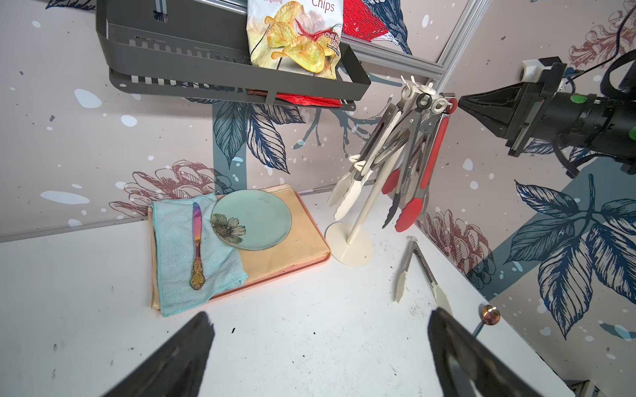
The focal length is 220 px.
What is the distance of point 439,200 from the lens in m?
0.780

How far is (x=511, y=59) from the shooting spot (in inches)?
22.54

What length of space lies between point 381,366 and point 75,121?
2.298 ft

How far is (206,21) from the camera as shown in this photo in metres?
0.348

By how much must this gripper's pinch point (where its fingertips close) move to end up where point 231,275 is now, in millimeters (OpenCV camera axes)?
(-165, 97, 336)

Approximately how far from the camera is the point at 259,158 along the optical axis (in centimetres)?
64.1

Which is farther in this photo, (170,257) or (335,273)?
(335,273)

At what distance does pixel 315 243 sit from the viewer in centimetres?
58.1

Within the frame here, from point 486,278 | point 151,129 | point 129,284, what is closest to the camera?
point 129,284

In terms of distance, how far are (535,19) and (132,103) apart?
90.2 centimetres

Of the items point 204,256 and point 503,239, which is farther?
point 503,239

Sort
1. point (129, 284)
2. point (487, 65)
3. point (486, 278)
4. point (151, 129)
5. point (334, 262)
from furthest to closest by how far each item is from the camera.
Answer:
point (486, 278) → point (487, 65) → point (334, 262) → point (151, 129) → point (129, 284)

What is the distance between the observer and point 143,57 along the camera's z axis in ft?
0.822

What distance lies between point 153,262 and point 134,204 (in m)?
0.176

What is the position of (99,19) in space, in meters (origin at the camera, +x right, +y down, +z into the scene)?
(-0.242, -0.182, 0.248)

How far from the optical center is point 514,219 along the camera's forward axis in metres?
0.610

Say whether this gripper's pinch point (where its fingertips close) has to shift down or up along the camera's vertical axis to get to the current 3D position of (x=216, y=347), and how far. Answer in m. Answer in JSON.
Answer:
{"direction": "down", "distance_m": 0.193}

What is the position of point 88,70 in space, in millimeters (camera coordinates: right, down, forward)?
(-376, -191, 367)

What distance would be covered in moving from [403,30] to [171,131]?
618 mm

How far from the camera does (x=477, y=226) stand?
689 mm

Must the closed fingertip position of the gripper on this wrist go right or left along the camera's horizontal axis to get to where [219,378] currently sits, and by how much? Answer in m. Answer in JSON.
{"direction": "left", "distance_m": 0.152}

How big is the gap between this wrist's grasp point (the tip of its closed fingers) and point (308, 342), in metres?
0.391

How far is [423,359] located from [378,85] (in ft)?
2.192

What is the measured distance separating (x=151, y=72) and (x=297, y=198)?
474 mm

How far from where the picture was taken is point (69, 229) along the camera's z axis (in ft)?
1.512

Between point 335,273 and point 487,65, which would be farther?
point 487,65

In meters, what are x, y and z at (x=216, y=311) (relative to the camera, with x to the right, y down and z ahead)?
(-0.187, 0.206, 0.417)
